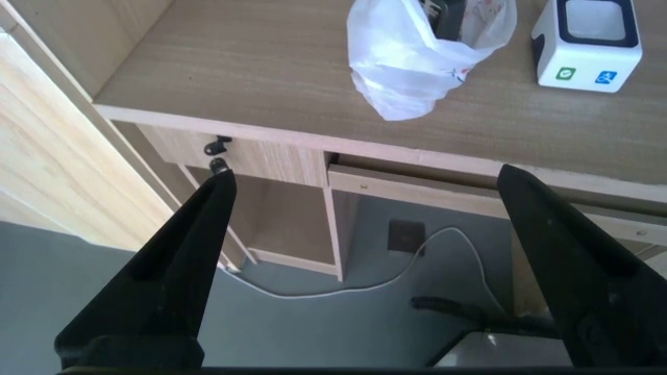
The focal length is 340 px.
Input: How far into the scene is the spot at pixel (480, 124), counting from the camera?
Output: From the lens, the spot at pixel (480, 124) is about 0.418 m away.
Input: How far into the scene is the spot at pixel (163, 25), counting from the camera?
Output: From the lens, the spot at pixel (163, 25) is about 0.555 m away.
Input: How far into the scene is the spot at pixel (153, 178), counting from the camera?
Output: From the lens, the spot at pixel (153, 178) is about 0.629 m away.
Input: How far into the scene is the spot at pixel (499, 239), counting from the camera?
Output: From the lens, the spot at pixel (499, 239) is about 1.103 m away.
Input: How far into the scene is the spot at pixel (14, 140), counting from the camera?
Output: From the lens, the spot at pixel (14, 140) is about 0.567 m away.
